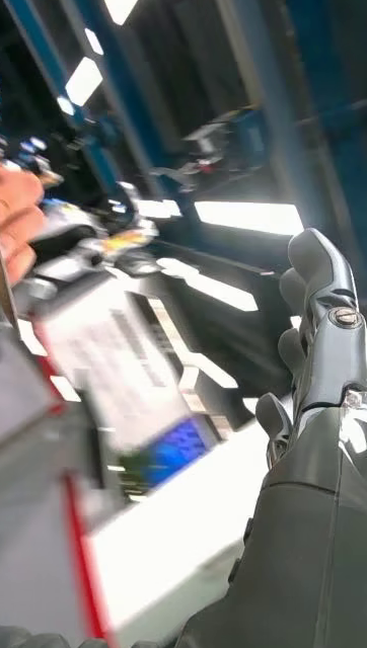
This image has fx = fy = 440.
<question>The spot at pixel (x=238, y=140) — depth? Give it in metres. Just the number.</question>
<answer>2.18</answer>
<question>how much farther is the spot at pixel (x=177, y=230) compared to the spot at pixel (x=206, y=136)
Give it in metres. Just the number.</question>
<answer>1.70</answer>
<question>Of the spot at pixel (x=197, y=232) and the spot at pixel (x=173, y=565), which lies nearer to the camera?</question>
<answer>spot at pixel (x=173, y=565)</answer>
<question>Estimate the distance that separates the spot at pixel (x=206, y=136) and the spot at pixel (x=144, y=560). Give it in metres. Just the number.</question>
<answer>2.80</answer>
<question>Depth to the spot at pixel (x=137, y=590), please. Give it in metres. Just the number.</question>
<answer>2.89</answer>
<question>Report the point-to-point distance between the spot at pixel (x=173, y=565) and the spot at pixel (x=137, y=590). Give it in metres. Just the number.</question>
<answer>0.30</answer>
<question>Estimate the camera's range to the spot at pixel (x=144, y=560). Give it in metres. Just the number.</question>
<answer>3.06</answer>
